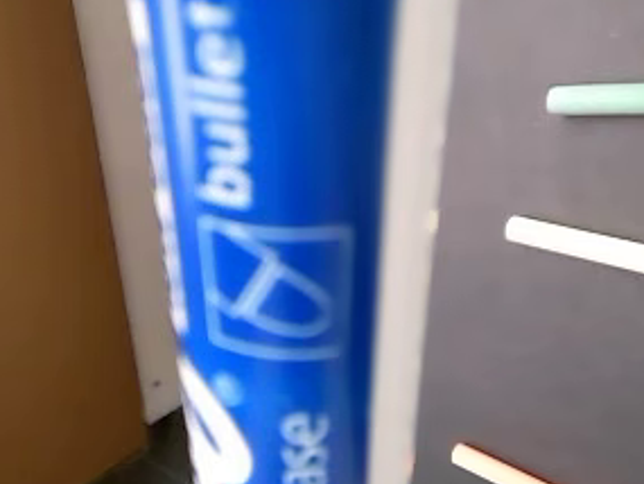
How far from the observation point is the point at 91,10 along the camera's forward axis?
0.46 meters

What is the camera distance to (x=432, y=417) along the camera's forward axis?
0.36 m

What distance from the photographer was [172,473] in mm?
1824

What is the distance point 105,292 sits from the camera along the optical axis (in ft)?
1.69

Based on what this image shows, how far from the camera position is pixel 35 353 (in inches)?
19.06

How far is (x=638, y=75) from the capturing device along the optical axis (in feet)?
0.83

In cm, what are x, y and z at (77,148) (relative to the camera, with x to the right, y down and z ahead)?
(-14.7, -5.7, 47.9)

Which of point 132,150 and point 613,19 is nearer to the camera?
point 613,19

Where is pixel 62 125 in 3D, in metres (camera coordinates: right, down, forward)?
(-0.153, -0.069, 0.467)

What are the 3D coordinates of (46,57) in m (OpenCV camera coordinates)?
(-0.156, -0.105, 0.452)

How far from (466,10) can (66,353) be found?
343 millimetres

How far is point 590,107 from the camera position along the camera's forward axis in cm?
25.6

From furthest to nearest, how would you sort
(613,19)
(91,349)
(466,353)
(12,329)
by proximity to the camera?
1. (91,349)
2. (12,329)
3. (466,353)
4. (613,19)

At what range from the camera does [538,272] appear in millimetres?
299

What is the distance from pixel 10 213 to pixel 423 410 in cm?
26.0

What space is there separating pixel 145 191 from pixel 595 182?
322mm

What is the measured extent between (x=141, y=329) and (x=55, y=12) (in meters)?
0.21

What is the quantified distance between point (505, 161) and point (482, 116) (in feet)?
0.06

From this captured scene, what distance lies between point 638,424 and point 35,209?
1.135ft

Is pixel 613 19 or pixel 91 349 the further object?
pixel 91 349

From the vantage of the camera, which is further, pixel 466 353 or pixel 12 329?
pixel 12 329

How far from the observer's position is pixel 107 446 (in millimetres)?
544

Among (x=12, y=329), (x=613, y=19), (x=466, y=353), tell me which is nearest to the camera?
(x=613, y=19)
